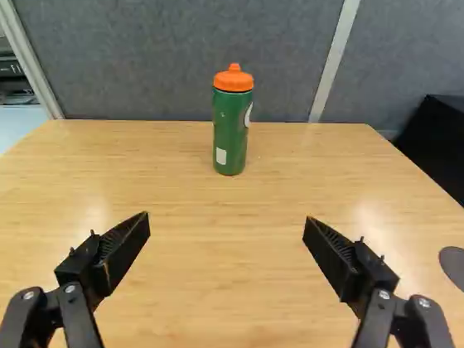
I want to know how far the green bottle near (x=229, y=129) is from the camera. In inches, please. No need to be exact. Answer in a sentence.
Relative to the camera, the green bottle near (x=229, y=129) sits at a depth of 14 in.
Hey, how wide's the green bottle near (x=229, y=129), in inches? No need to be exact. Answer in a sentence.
Side to side, the width of the green bottle near (x=229, y=129) is about 3 in.
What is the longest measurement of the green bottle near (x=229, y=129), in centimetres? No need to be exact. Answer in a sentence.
The actual length of the green bottle near (x=229, y=129) is close to 21 cm.
